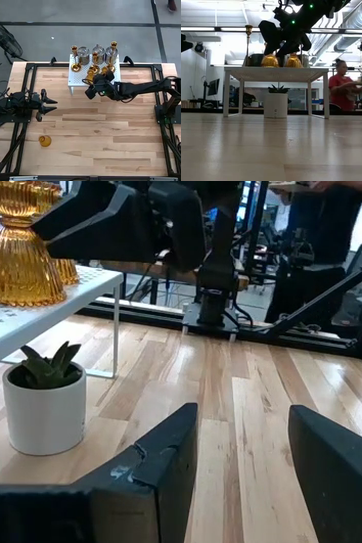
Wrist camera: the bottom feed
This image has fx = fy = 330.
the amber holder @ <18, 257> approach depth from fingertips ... 7 in
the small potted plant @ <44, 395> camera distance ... 12 in
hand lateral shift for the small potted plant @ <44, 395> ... 7 in left
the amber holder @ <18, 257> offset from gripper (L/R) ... 7 in left
